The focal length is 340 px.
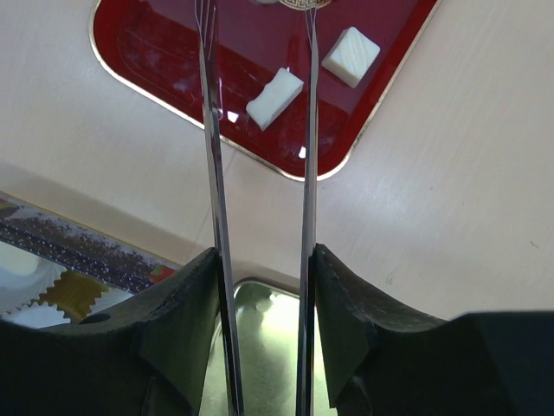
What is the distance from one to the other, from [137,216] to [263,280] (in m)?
0.096

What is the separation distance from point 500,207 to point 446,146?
0.063m

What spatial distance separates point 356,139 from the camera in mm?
211

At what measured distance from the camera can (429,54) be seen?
0.739 ft

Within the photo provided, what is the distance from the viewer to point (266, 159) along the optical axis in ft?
0.683

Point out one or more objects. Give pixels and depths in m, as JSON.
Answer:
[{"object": "tray", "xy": [155, 53], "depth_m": 0.208}]

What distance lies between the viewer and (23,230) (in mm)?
182

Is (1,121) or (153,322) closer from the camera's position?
(153,322)

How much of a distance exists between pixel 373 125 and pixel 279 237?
9.9cm

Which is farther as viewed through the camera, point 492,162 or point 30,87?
point 492,162

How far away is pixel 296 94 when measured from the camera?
8.12 inches

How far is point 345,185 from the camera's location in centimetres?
23.5

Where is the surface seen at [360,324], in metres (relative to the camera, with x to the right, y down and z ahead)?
(0.016, 0.022, 0.067)

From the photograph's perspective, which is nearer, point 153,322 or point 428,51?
point 153,322

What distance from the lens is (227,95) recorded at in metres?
0.216

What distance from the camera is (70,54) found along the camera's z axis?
20.5cm

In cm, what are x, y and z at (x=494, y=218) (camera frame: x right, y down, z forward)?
(15.9, 0.6, 24.9)

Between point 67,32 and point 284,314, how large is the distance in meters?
0.226
